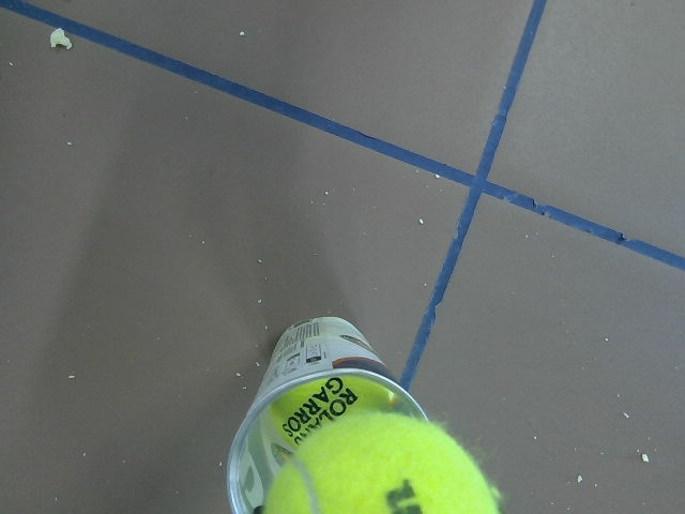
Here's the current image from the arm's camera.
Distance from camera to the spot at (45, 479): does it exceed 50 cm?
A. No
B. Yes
A
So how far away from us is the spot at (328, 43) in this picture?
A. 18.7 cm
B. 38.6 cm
B
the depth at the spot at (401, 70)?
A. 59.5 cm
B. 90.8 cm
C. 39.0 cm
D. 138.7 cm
C
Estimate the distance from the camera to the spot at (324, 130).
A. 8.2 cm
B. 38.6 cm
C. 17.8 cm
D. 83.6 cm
B
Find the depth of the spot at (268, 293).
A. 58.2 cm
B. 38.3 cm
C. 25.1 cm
B
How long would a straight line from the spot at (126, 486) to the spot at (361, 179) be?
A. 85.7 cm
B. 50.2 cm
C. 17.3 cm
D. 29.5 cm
D
